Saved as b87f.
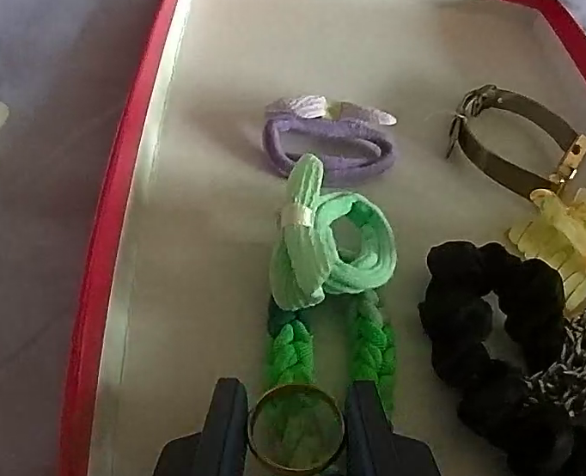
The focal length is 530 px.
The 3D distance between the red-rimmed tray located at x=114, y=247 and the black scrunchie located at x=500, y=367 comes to 0.11 metres.
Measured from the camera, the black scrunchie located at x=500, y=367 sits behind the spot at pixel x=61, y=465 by 0.04 metres.
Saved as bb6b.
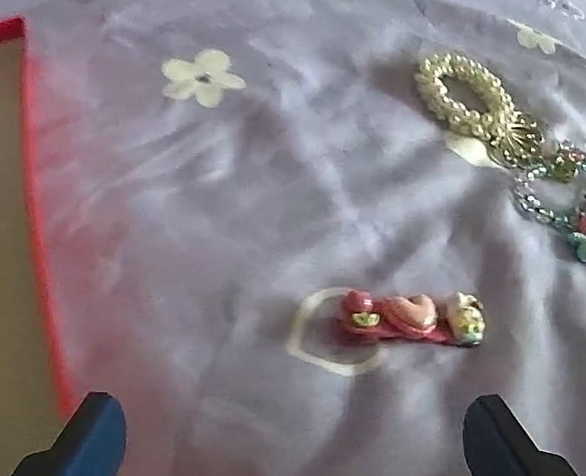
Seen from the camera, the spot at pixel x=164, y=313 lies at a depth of 0.19 metres.
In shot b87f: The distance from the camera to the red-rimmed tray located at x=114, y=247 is 0.13 metres.
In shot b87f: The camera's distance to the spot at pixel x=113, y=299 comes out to 0.13 metres.
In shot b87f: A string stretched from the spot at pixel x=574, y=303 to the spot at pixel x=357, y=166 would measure 0.09 metres.
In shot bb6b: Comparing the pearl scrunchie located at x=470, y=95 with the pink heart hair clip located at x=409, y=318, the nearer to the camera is the pink heart hair clip.
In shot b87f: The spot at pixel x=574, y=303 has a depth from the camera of 0.15 metres.
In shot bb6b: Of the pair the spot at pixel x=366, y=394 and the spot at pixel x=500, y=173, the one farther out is the spot at pixel x=500, y=173.
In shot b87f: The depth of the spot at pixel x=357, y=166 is 0.18 metres.
